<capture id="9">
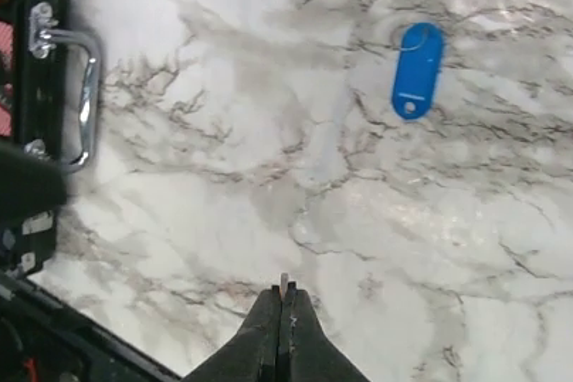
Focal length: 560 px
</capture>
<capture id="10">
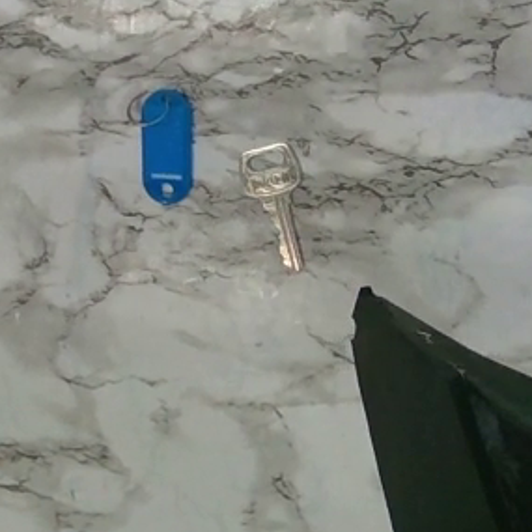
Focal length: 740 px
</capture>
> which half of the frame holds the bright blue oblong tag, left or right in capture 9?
Right.
